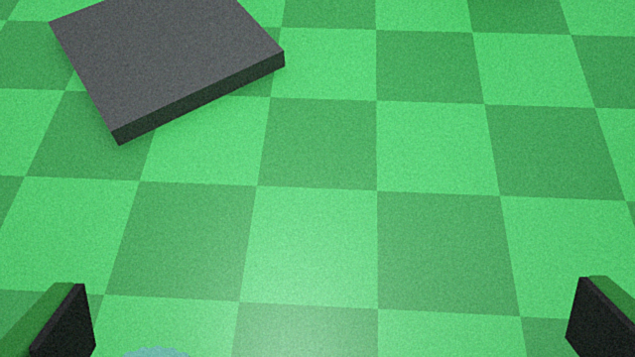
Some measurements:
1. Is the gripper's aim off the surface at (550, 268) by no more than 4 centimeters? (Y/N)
N
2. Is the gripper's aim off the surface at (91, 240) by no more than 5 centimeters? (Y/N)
N
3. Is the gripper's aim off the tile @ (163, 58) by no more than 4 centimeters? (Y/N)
N
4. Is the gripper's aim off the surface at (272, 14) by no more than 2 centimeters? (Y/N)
N
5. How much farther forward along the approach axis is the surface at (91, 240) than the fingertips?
7.5 centimeters
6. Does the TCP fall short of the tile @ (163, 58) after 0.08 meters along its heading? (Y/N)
Y
